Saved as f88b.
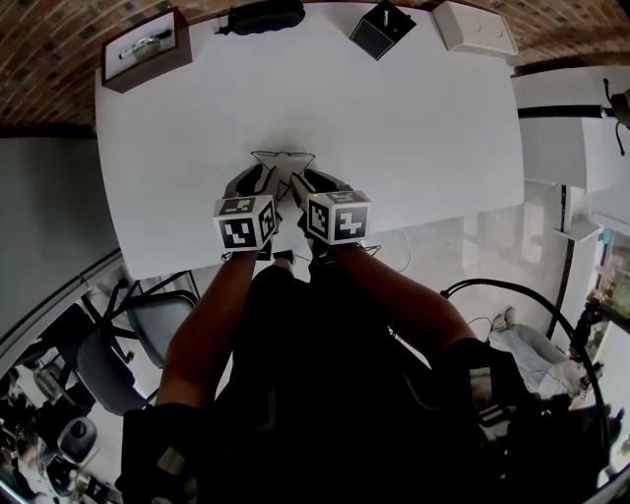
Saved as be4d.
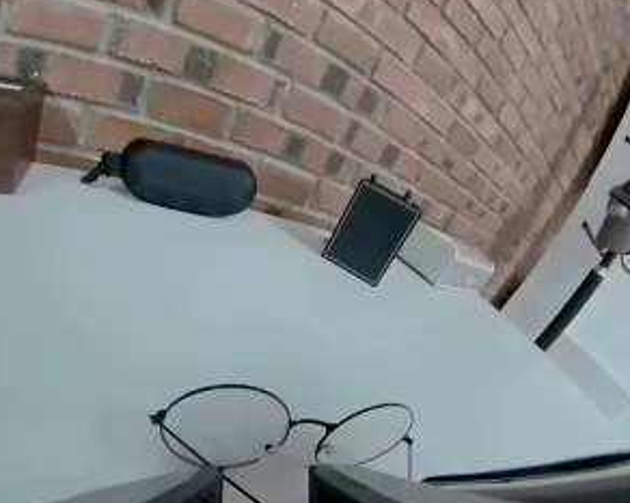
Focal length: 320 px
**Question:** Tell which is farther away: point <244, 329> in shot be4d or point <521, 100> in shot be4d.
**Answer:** point <521, 100> in shot be4d

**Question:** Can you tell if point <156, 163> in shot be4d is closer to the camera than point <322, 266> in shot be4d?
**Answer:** Yes

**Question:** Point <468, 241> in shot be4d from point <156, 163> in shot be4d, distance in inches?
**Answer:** 35

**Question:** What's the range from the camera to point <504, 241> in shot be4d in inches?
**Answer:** 43

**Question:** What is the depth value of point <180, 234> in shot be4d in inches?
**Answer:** 12

